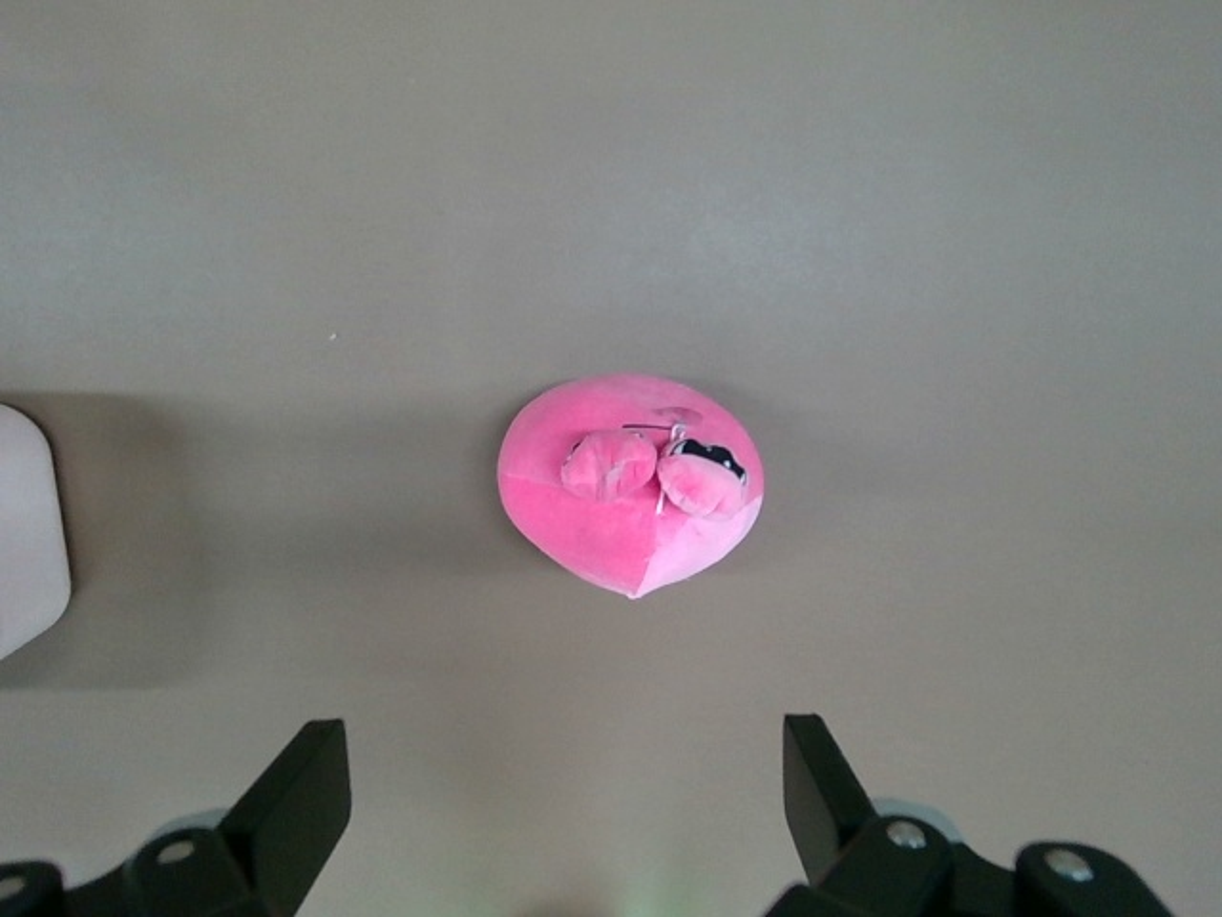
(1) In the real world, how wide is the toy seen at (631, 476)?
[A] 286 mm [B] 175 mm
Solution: [B] 175 mm
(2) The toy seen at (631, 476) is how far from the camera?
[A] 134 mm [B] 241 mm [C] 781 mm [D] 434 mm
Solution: [D] 434 mm
